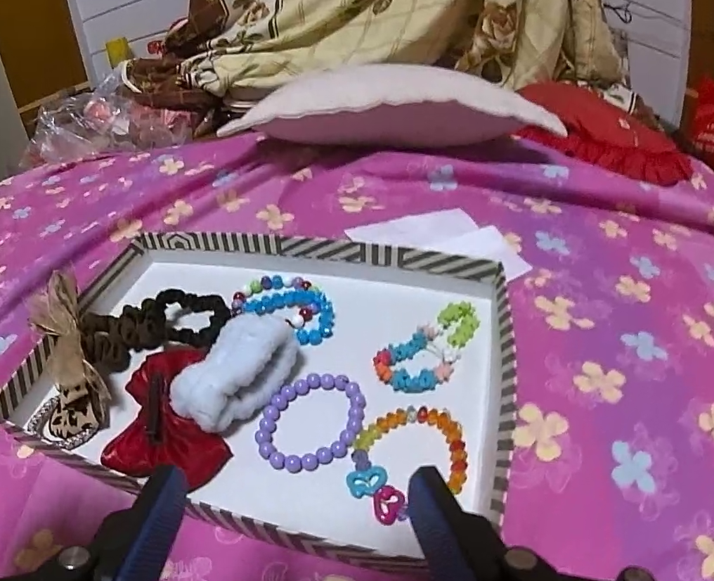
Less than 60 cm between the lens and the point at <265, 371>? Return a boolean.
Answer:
true
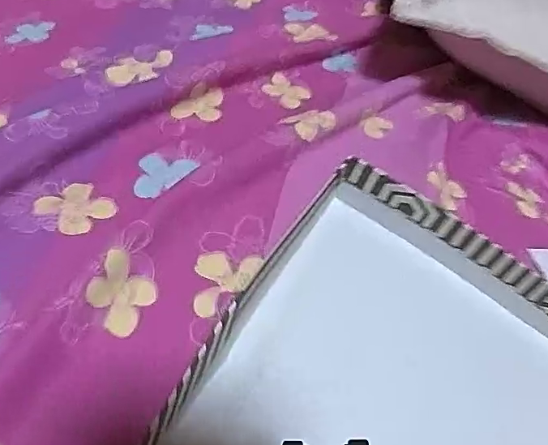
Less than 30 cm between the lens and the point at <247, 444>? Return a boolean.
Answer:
true
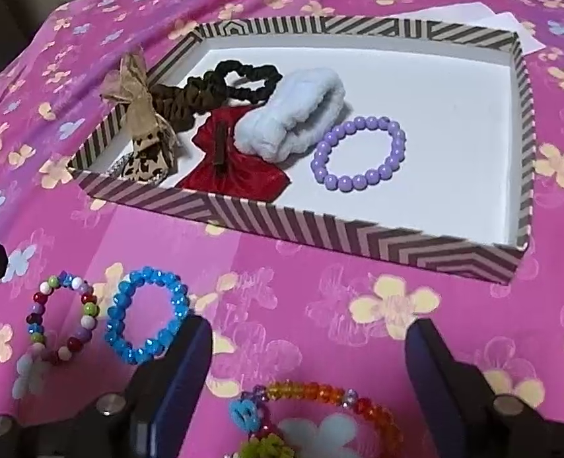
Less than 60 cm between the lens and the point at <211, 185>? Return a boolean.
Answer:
true
